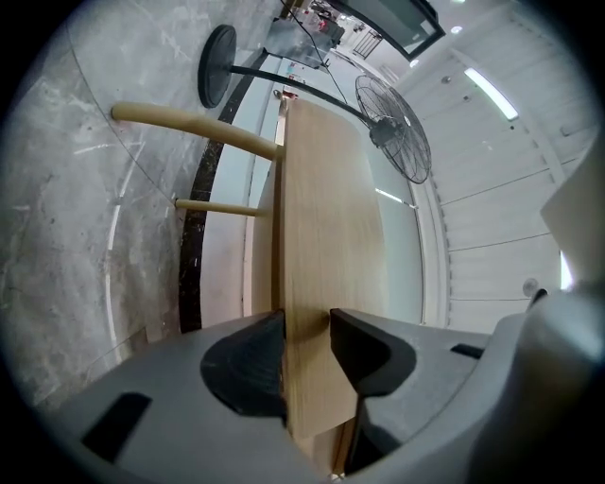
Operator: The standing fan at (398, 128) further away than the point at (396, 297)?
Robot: no
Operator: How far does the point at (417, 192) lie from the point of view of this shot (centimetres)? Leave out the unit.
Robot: 183.5
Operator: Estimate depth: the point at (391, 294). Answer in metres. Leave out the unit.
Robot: 1.297
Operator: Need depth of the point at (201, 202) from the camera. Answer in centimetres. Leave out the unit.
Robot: 44.4
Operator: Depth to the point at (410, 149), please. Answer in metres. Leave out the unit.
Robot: 1.914
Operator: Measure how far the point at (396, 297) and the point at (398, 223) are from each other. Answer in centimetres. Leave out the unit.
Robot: 86.7
